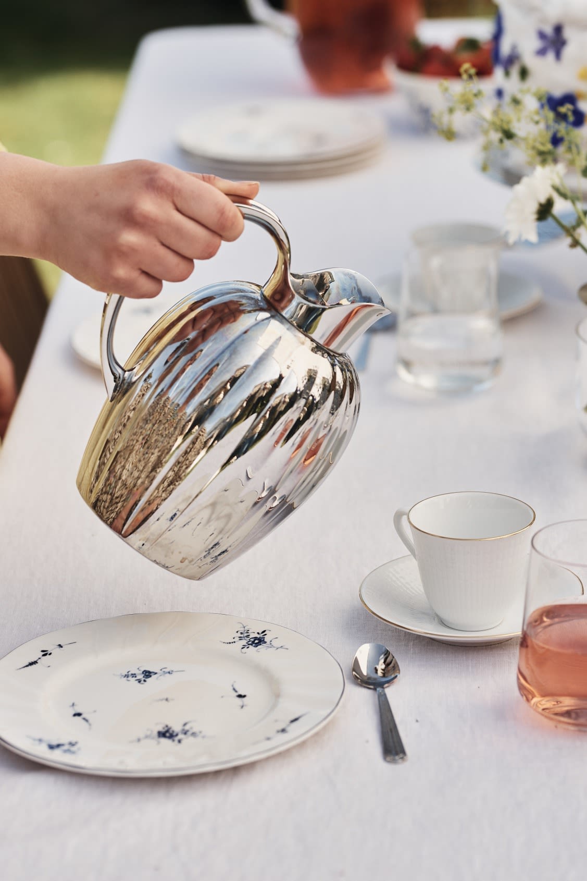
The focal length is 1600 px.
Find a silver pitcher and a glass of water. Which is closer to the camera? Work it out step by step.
Silver pitcher: at (228, 411), depth: about 90.0 cm
Glass of water: at (450, 307), depth: about 132.3 cm
Depths: 90.0 < 132.3
Closer to the camera: silver pitcher
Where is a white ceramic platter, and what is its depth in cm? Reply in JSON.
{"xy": [283, 131], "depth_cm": 189.6}
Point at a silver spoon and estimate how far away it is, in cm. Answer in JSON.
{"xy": [378, 679], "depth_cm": 91.9}
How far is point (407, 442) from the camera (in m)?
1.186
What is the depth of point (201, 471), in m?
0.903
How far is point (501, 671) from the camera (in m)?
0.930
